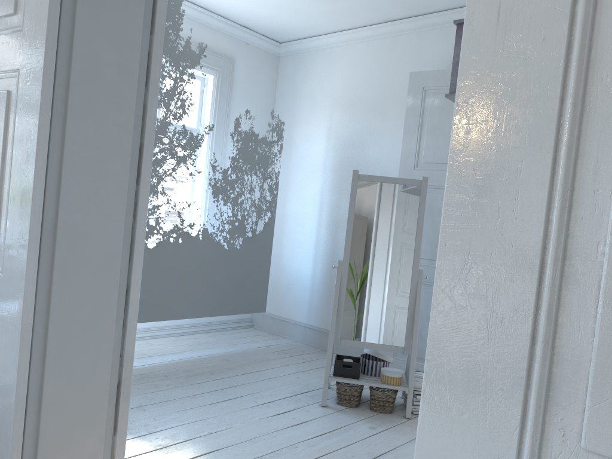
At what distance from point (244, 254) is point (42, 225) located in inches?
117

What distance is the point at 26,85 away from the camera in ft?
5.01

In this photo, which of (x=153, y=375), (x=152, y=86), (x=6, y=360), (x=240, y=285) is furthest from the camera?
(x=240, y=285)

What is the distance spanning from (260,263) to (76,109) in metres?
3.17

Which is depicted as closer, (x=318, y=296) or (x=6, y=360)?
(x=6, y=360)

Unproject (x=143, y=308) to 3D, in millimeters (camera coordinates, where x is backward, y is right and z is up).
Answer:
(-3838, -1180, -503)

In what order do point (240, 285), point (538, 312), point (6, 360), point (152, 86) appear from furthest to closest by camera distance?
point (240, 285)
point (152, 86)
point (6, 360)
point (538, 312)

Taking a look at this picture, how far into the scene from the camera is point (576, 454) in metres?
0.54

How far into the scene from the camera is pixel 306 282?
4928 millimetres

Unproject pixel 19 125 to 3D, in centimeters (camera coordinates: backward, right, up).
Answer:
(-154, -83, 33)

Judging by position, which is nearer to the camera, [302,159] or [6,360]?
[6,360]

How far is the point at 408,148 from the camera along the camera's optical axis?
405cm

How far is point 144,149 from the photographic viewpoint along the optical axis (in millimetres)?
1747

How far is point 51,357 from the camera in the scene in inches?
62.5

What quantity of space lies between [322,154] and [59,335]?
11.7 ft

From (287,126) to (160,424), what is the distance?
127 inches

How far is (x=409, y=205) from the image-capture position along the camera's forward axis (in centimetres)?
342

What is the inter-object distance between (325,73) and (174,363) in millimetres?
2875

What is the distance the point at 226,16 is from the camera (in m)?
4.59

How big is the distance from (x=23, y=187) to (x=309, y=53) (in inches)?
156

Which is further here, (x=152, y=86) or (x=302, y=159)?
(x=302, y=159)

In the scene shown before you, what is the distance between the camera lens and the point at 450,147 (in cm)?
64

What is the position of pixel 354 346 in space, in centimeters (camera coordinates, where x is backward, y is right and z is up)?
(-339, 31, -68)
